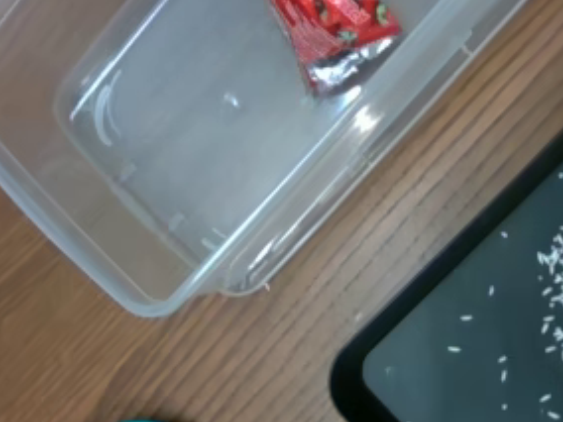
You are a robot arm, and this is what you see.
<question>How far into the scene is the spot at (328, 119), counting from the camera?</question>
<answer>0.388 meters.</answer>
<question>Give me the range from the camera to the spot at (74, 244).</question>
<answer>0.316 meters.</answer>
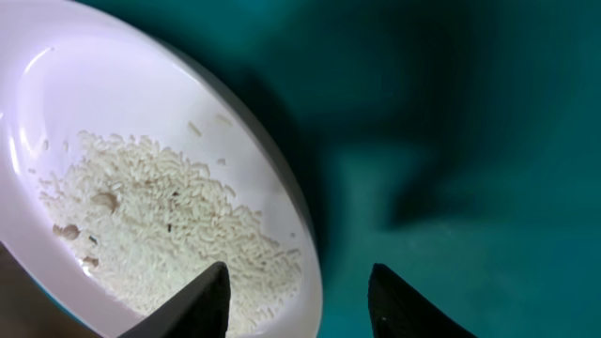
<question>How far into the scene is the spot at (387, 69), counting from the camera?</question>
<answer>0.092 meters.</answer>
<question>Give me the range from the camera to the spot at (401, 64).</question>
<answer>0.090 meters.</answer>
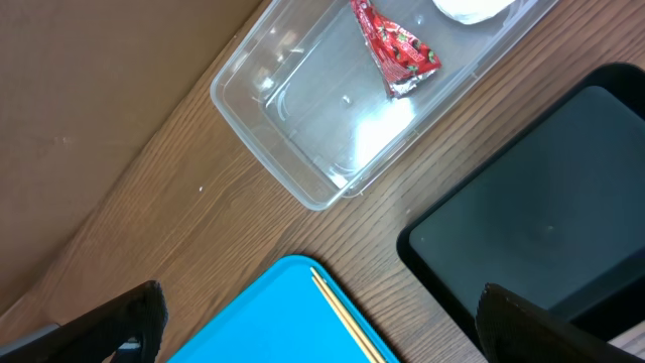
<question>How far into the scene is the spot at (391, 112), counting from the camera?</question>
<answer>0.395 meters.</answer>
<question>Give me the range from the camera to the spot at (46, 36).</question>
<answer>0.300 meters.</answer>
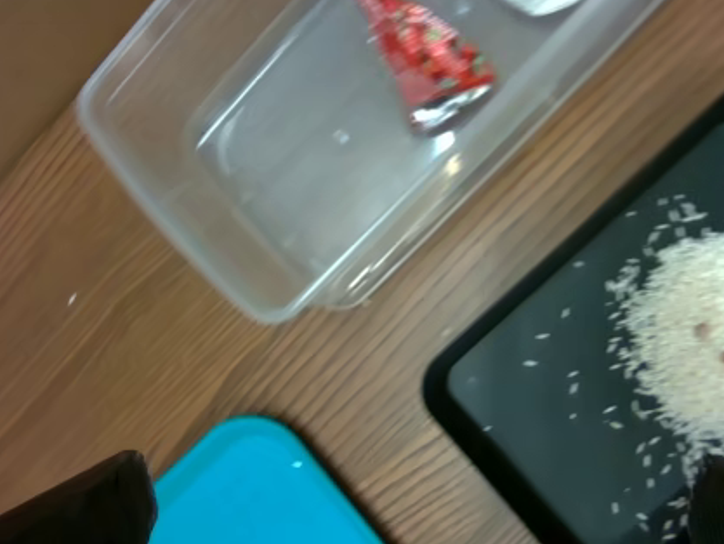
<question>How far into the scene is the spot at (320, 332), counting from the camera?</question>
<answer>0.403 meters.</answer>
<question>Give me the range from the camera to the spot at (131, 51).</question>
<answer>0.339 meters.</answer>
